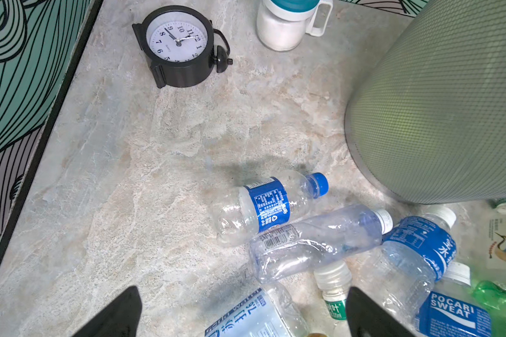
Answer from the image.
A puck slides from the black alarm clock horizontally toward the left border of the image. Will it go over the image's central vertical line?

No.

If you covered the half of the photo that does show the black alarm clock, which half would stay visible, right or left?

Right.

